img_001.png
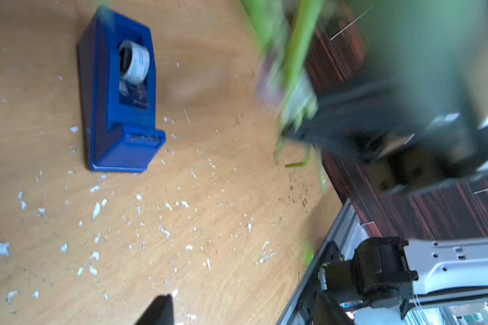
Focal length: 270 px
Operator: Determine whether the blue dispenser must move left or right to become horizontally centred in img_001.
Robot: right
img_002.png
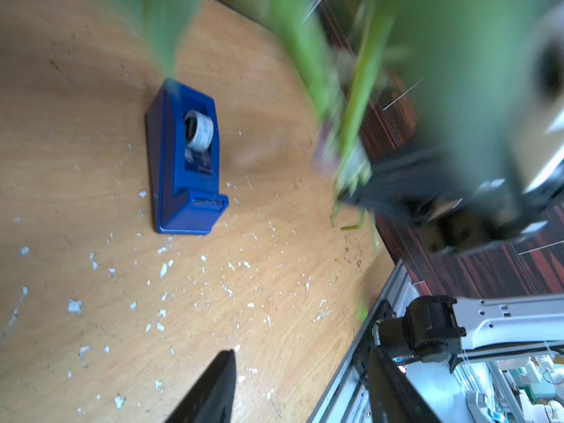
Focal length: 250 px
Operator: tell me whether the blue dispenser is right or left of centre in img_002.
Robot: left
